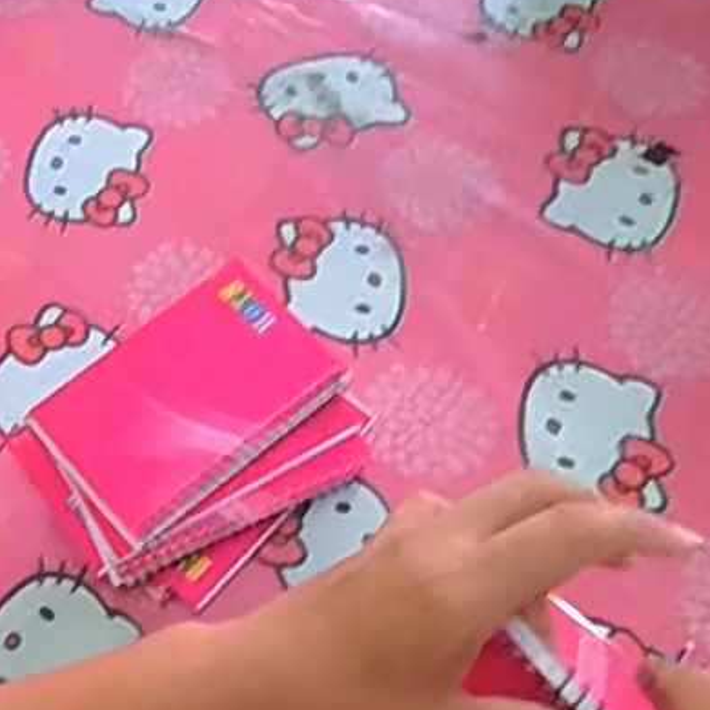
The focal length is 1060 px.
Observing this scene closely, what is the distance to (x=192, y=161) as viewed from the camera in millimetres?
628

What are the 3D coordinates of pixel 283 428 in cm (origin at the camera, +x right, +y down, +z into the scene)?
(-3.4, 3.4, 49.1)

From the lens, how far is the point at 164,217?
0.60 m

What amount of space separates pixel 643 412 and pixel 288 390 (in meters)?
0.19

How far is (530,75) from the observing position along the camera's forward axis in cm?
68.1

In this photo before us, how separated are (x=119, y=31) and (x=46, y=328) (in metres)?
0.23

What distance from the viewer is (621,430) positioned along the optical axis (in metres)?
0.56

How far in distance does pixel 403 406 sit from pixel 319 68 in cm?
23.9

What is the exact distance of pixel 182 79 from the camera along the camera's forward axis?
0.66 m

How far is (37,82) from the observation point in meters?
0.64

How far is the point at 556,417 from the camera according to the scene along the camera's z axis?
55.9 centimetres

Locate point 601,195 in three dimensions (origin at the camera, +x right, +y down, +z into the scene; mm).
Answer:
(136, -90, 635)

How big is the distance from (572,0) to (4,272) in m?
0.40

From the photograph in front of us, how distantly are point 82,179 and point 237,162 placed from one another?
92 mm

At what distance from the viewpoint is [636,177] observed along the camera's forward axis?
643mm

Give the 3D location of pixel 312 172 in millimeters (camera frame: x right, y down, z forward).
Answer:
(-27, -107, 630)

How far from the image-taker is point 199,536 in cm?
47.4

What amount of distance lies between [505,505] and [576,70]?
431mm
